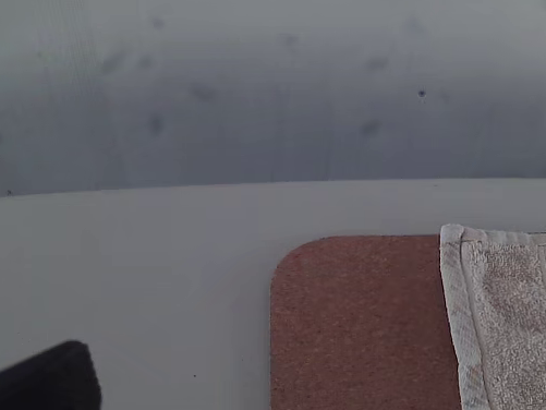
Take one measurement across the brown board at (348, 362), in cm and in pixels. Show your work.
Physical size: about 9.4 cm
Edges: (271, 364), (456, 361)
Size in pixels = sqrt((456 - 271)^2 + (364 - 361)^2) = 185 px
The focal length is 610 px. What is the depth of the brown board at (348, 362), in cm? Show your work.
Distance from the camera = focal length * physical size / size in pixels = 610 * 9.4 / 185 = 31.0 cm
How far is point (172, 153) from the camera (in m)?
0.72
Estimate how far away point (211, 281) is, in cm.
32.7
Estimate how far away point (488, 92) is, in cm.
67.1
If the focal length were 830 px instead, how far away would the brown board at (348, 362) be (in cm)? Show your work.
Distance from the camera = focal length * physical size / size in pixels = 830 * 9.4 / 185 = 42.2 cm
